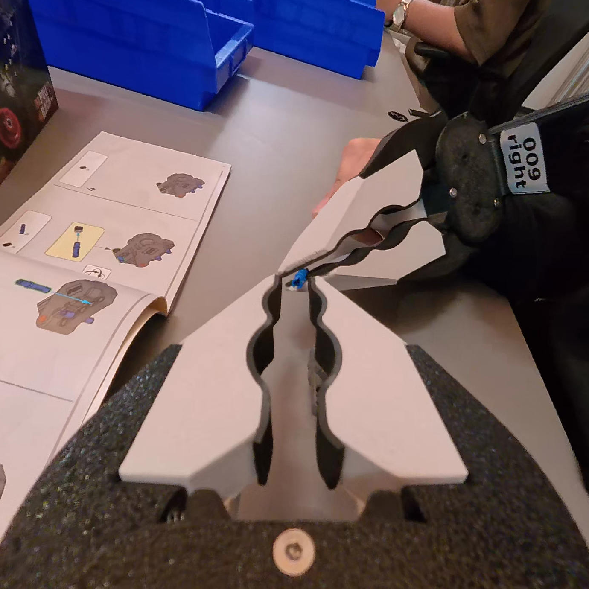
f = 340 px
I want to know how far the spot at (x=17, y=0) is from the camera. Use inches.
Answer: ~11.1 in
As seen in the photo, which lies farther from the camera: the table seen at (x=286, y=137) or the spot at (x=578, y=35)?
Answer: the spot at (x=578, y=35)
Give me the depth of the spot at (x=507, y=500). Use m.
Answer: ~0.058 m
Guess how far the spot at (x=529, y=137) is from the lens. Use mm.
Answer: ~195 mm
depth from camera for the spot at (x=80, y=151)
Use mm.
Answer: ~319 mm
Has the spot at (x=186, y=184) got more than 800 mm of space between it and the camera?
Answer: no
